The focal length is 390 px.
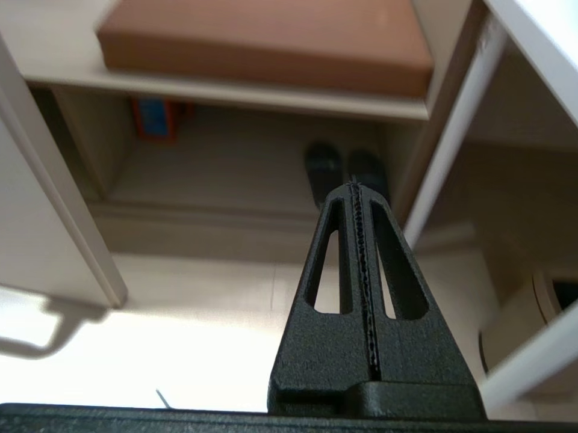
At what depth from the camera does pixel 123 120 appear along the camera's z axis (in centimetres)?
114.1

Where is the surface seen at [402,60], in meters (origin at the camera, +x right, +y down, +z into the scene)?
(0.230, -0.317, 0.768)

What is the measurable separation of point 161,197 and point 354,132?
2.085 ft

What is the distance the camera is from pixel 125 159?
1.175 meters

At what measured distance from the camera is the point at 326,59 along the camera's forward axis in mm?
771

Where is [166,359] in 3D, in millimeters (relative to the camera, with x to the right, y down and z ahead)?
(-275, 323, 887)

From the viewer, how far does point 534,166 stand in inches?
52.50

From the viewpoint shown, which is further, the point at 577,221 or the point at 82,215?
the point at 577,221

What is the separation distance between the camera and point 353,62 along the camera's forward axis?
771 millimetres

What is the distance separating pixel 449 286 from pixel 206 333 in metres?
0.642

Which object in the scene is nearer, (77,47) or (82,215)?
(82,215)

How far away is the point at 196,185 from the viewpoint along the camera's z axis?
1.130m

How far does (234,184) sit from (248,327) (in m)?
0.418

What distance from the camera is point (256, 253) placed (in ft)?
3.407

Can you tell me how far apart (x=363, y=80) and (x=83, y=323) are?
0.838 m

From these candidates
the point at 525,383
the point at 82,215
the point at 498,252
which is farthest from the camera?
the point at 498,252

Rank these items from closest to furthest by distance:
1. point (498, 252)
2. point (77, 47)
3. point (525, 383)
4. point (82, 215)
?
1. point (525, 383)
2. point (82, 215)
3. point (77, 47)
4. point (498, 252)

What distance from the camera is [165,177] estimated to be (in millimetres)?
1143

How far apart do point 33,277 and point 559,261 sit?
1374 millimetres

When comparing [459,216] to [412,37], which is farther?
[459,216]

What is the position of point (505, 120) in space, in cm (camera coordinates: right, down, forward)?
(79.1, -35.1, 135.3)

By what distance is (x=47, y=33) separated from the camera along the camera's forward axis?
2.969ft

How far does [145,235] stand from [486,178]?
1095 millimetres
